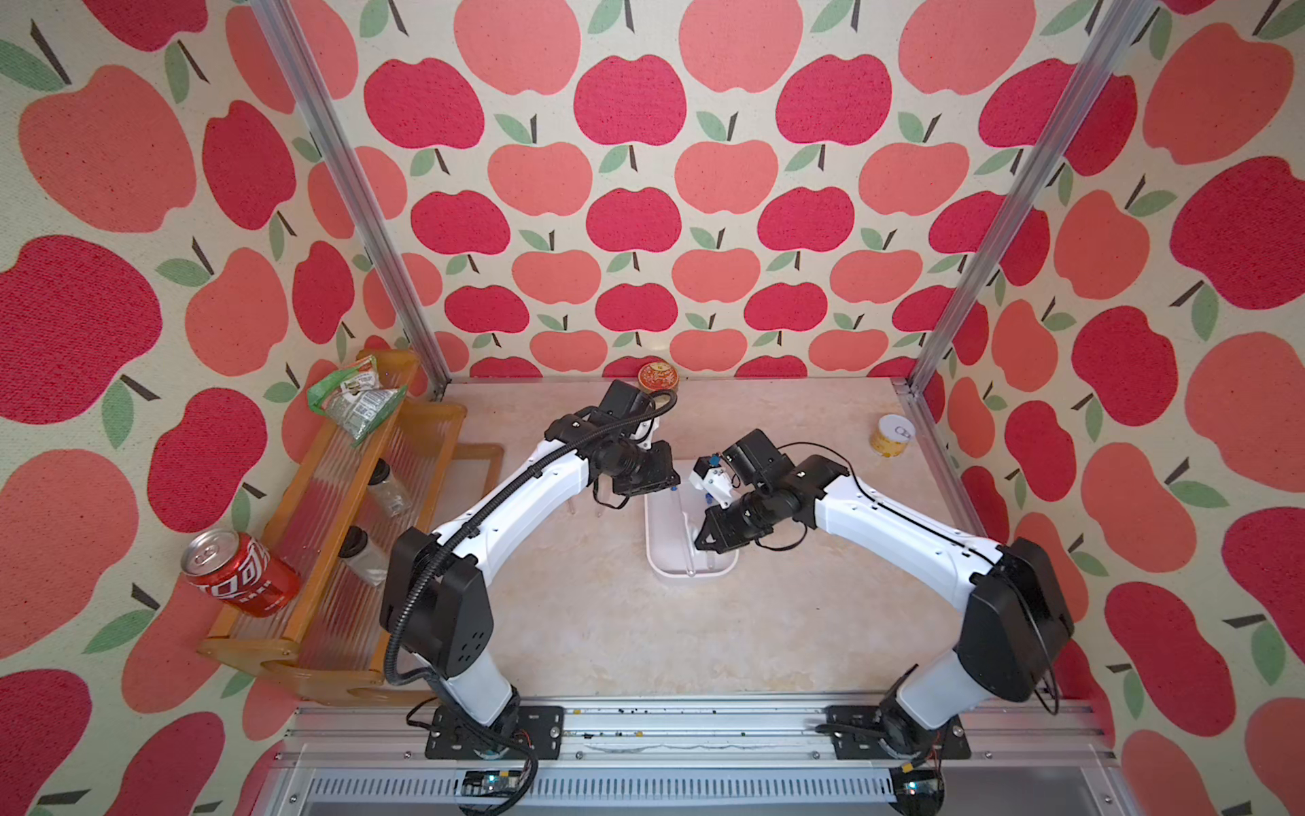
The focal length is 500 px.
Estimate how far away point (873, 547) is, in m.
0.55
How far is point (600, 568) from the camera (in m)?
0.93
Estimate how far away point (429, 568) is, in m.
0.44
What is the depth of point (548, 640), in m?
0.84
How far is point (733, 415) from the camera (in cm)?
116.4
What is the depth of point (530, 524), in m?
0.53
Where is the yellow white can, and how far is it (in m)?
(892, 434), 1.053 m
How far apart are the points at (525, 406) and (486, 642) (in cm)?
74.4
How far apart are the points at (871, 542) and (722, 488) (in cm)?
25.9
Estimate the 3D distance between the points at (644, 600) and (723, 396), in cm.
53.0
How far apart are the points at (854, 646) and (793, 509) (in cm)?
40.7
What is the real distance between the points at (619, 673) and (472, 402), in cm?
71.6
